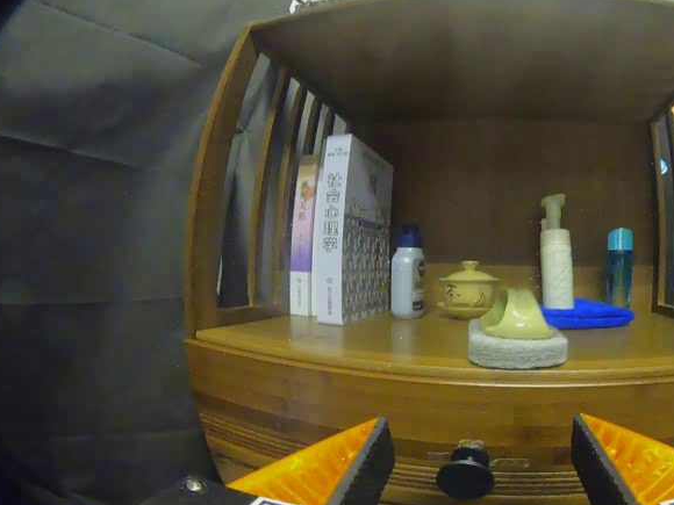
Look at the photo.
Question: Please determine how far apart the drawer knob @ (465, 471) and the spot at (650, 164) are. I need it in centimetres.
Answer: approx 58.7 centimetres

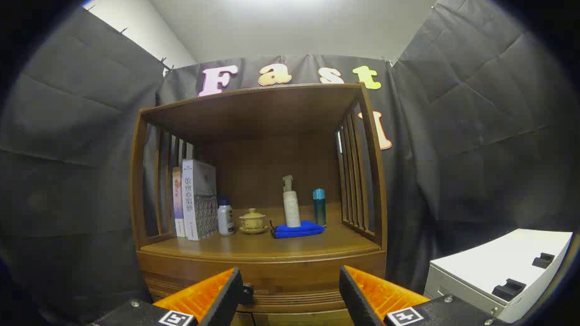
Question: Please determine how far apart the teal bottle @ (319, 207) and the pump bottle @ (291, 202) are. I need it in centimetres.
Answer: approx 8.6 centimetres

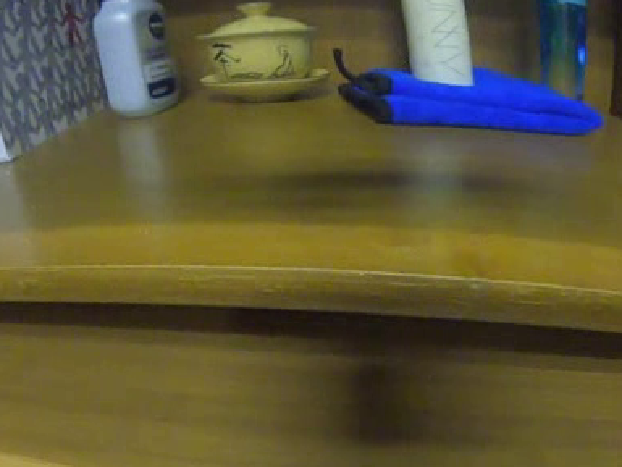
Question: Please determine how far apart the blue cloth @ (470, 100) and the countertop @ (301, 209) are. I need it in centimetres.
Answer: approx 16.6 centimetres

